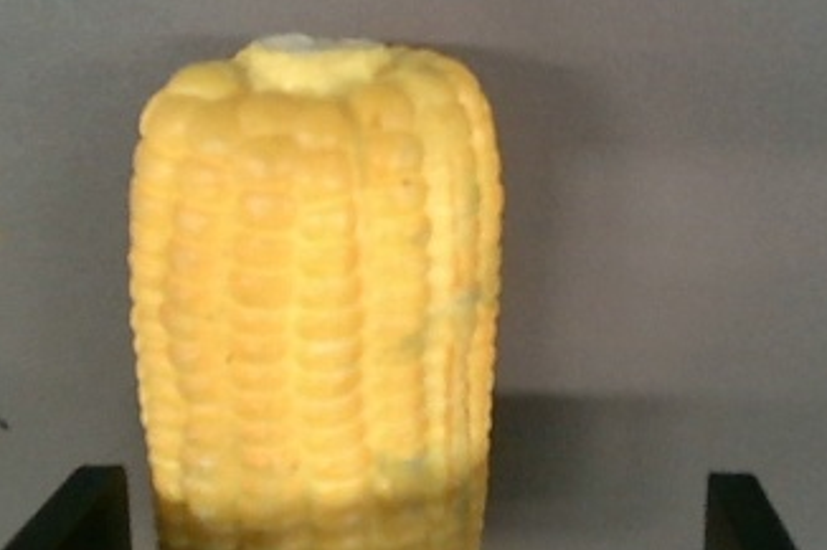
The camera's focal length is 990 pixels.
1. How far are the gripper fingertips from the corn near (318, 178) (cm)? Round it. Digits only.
8
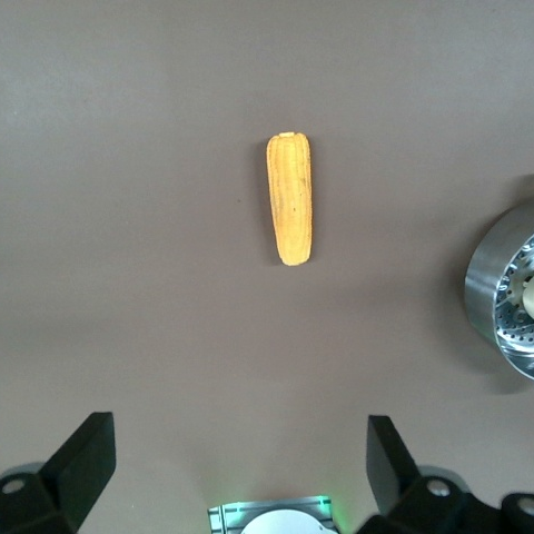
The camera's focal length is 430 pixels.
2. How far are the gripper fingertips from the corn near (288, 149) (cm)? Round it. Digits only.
37
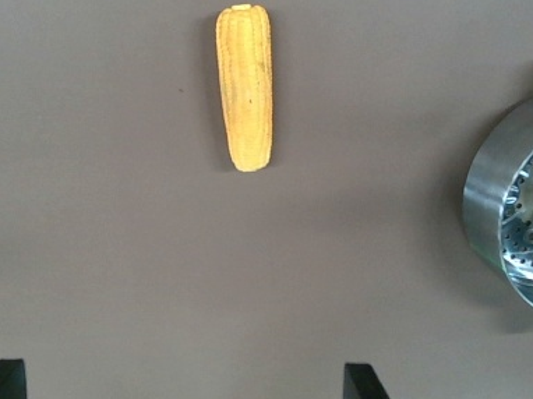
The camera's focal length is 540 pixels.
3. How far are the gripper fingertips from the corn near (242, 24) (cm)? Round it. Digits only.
37
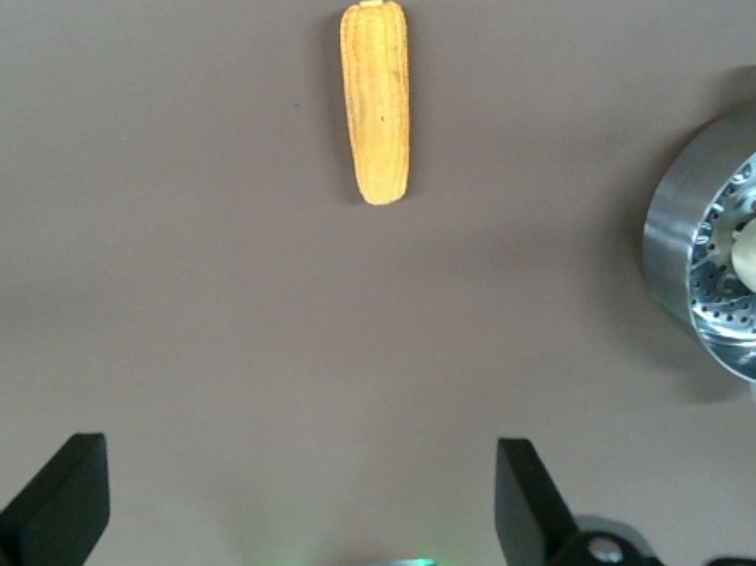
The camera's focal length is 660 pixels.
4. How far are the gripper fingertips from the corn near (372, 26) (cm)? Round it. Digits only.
37
